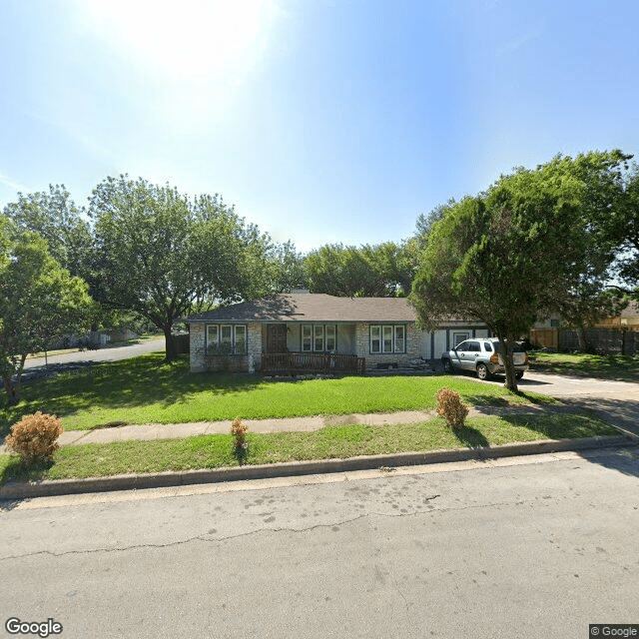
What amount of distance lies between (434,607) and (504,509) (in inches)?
87.0

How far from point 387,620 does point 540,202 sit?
964 centimetres

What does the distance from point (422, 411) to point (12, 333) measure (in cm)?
1256

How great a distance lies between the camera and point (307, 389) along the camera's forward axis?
11.9 m

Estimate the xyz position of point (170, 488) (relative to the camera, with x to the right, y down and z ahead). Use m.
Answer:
(-2.44, 2.77, 5.35)

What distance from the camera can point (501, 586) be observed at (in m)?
3.08

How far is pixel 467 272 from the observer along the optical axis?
30.4ft

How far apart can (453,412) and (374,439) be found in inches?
75.5

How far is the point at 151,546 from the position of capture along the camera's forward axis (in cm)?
379

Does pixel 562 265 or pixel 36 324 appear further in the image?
pixel 36 324

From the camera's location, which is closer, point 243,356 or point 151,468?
point 151,468

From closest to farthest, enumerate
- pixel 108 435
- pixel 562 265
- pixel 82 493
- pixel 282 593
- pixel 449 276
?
pixel 282 593, pixel 82 493, pixel 108 435, pixel 562 265, pixel 449 276

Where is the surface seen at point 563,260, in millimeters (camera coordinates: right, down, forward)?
(6519, -1586, 8734)

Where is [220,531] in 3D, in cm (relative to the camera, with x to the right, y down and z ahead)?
(-124, 264, 407)

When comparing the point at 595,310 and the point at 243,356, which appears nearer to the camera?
the point at 595,310

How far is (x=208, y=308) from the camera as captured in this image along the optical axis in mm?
27688

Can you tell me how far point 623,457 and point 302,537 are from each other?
6.52m

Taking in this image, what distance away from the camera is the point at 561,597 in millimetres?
2928

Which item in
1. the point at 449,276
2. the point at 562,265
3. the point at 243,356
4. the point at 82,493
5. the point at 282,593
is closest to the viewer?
the point at 282,593

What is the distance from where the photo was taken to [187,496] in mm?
5035

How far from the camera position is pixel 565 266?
29.2ft

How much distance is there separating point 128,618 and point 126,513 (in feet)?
6.77

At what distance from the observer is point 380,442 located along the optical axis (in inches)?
262
